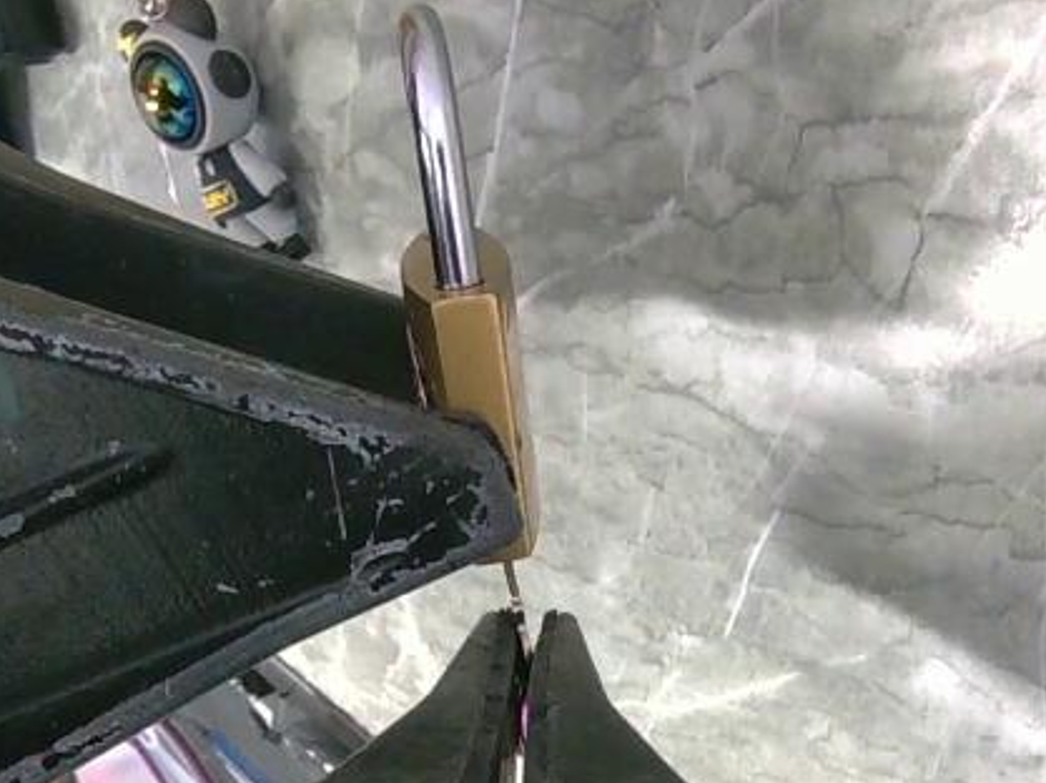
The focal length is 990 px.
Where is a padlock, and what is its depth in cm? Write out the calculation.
Location: (455, 264)
Endpoints: (404, 291), (511, 278)
Size in pixels = sqrt((511 - 404)**2 + (291 - 278)**2) = 108 px
Real size ~ 1.1 cm
Distance from the camera = focal length * real size / size in pixels = 990 * 1.1 / 108 = 10.1 cm
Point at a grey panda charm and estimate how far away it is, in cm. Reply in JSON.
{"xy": [191, 81], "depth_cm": 19.9}
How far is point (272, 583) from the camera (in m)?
0.10
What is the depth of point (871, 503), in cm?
14.4
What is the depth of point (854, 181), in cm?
12.5
